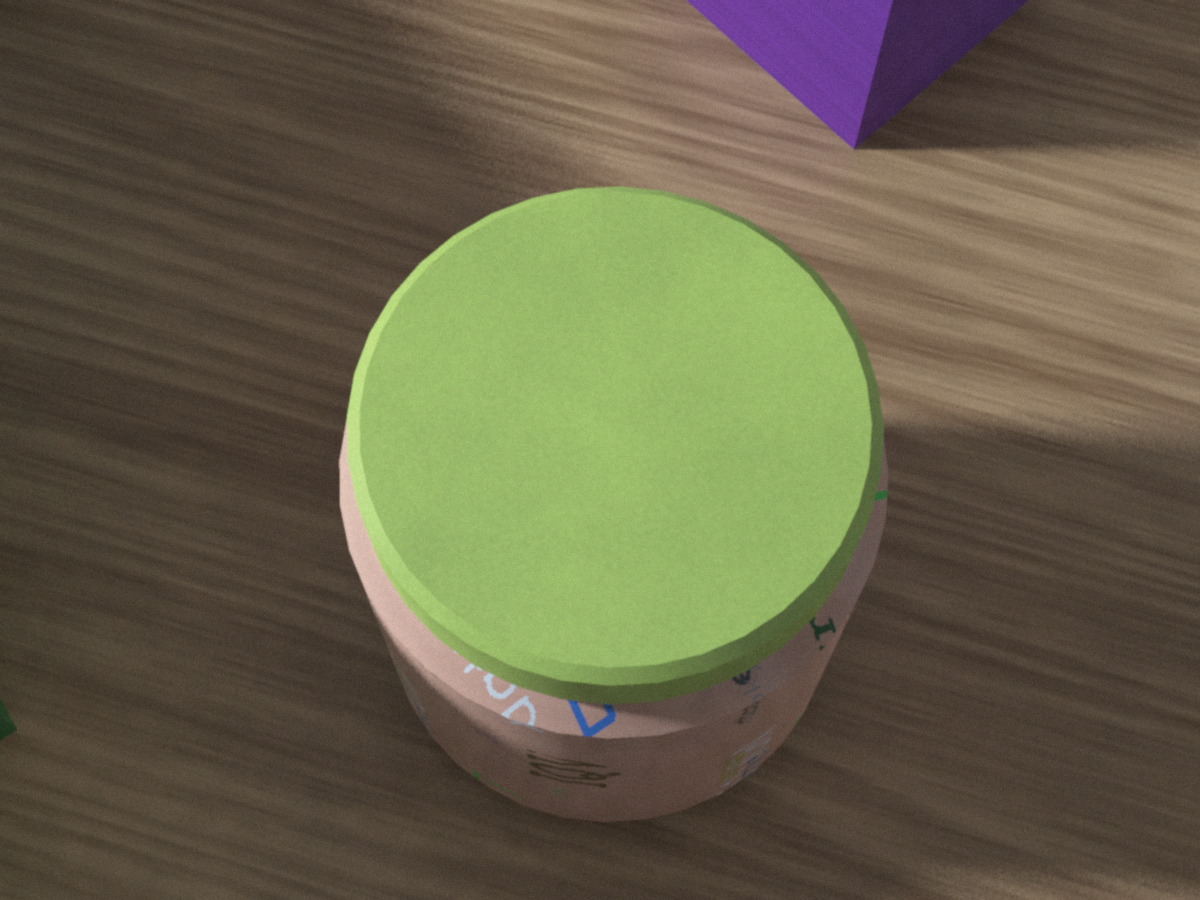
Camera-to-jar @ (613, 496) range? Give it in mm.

258

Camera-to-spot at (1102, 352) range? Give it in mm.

372

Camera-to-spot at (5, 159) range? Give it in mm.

387

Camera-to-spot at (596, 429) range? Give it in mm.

262

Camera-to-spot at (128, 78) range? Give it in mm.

394

